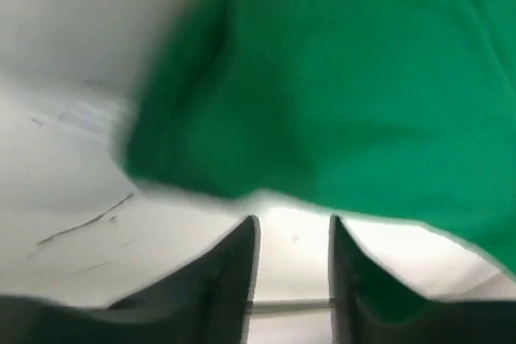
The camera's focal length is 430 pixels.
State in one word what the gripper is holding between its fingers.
Nothing

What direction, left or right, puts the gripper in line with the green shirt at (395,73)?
right

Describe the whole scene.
A large piece of green fabric, blurred in places, covers much of the upper part of the view. Beneath it is a pale, whitish surface with a few dark scratches or cracks on the left. Two dark gripper fingers reach up from the bottom edge with a gap between them.

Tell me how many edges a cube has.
A cube has twelve edges.

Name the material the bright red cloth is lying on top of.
The cloth is green, not red; the pale surface's material is unclear.

